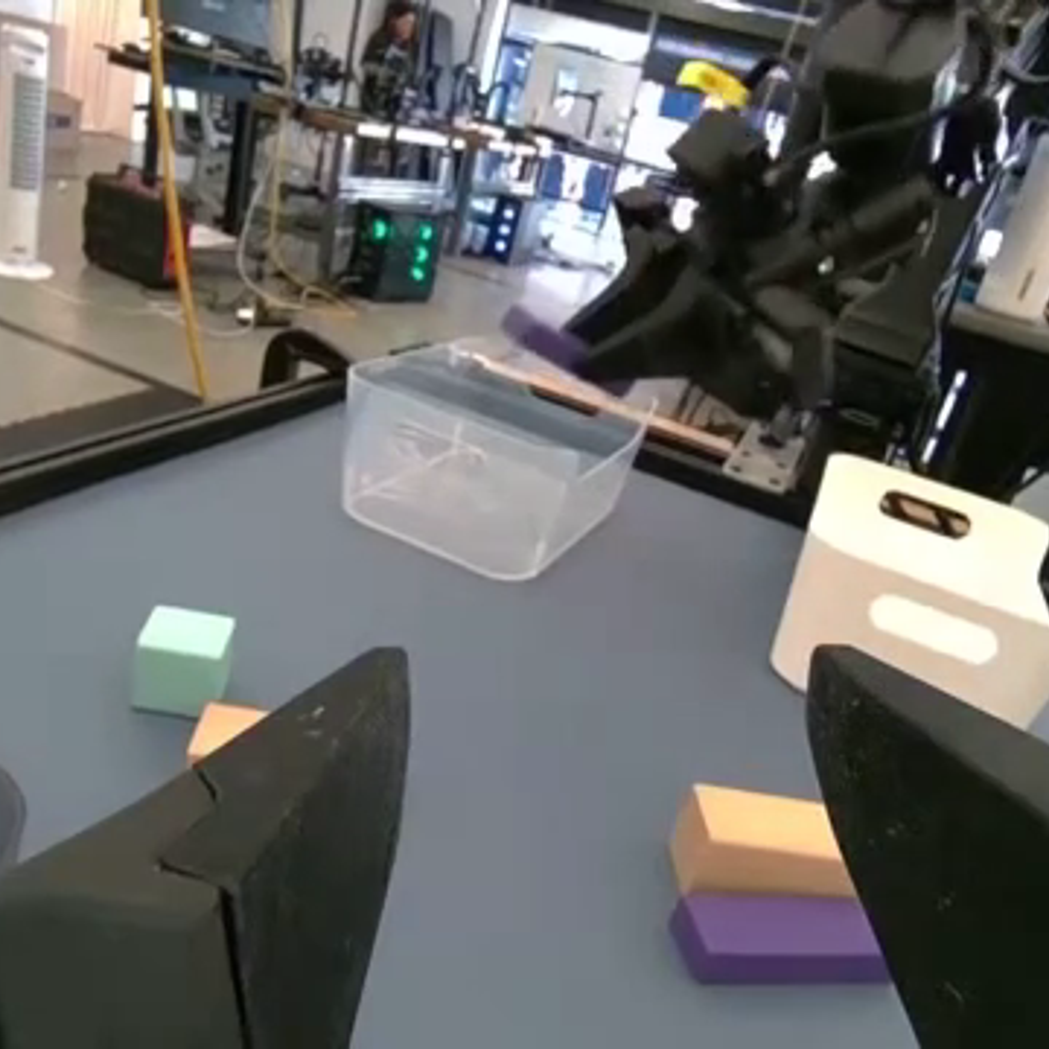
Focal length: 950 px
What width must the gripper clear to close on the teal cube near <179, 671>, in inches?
1.3
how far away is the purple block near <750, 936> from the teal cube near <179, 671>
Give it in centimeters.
21.6
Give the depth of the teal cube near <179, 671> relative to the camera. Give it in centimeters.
34.3
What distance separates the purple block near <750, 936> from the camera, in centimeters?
29.7
